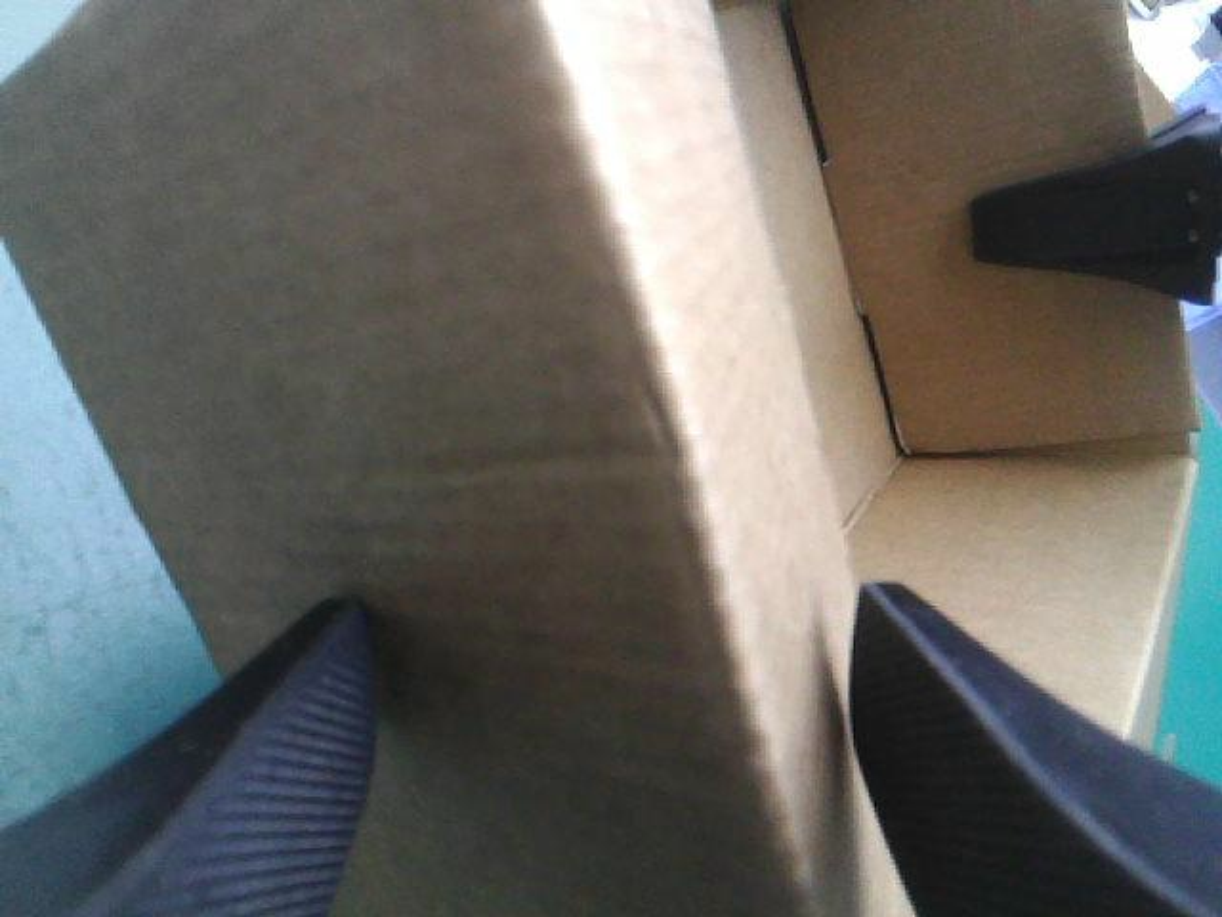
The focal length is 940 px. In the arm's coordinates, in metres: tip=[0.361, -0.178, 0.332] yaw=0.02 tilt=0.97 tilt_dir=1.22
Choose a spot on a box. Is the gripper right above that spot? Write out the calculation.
Box: pixel (478, 319)
Spot straight below the gripper: (616, 659)
Offset right in the image ≈ -0.034 m
Offset up in the image ≈ 0.019 m
Image right, in the arm's axes = (cos(yaw), sin(yaw)) = (cos(0.02), sin(0.02)) = (1.000, 0.020)
Image up, in the arm's axes = (-sin(yaw), cos(yaw)) = (-0.020, 1.000)
Move = offset right · image right + offset up · image up = -0.034 · (1.000, 0.020) + 0.019 · (-0.020, 1.000) = (-0.034, 0.018) m
Goal = tip + move = (0.361, -0.178) + (-0.034, 0.018) = (0.327, -0.160) m
Length of the move = √((-0.034)² + 0.018²) = 0.038 m
Lined up (within 0.02 m)? 0.038 ≥ 0.02, so no
